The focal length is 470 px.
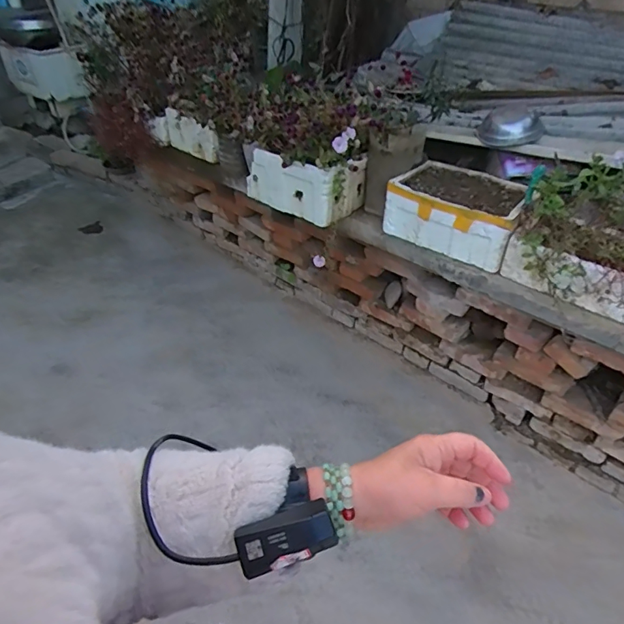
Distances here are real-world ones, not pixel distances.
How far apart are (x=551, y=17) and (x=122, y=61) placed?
196.9cm

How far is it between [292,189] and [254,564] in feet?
4.69

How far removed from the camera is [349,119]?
4.912 feet

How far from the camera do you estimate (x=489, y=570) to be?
52.85 inches

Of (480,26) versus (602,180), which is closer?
(602,180)

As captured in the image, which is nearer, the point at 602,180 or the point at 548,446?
the point at 602,180

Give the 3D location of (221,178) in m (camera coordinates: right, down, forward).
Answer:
(-0.418, -0.617, 2.189)

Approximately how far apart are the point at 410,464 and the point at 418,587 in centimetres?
118.6

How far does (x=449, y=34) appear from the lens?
216.0cm

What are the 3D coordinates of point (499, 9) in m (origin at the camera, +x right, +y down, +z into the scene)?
(0.826, -1.336, 2.090)

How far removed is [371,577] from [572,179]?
4.052 ft

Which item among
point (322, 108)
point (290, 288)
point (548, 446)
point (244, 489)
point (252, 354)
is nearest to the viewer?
point (244, 489)

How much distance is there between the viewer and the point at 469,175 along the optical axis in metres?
1.54

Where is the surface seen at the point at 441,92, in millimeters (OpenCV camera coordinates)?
(398, -674, 1452)

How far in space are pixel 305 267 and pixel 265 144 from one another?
0.64m

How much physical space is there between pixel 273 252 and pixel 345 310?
0.47 metres

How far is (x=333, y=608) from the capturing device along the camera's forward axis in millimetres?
1288

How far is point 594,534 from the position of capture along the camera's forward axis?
4.708 ft

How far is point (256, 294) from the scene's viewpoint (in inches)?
91.39

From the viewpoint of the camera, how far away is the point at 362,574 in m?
1.36

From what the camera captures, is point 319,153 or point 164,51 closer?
point 319,153

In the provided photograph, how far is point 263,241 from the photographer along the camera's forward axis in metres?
2.29

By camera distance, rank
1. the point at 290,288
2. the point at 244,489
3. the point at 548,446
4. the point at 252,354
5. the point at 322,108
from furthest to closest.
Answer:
the point at 290,288 → the point at 252,354 → the point at 548,446 → the point at 322,108 → the point at 244,489
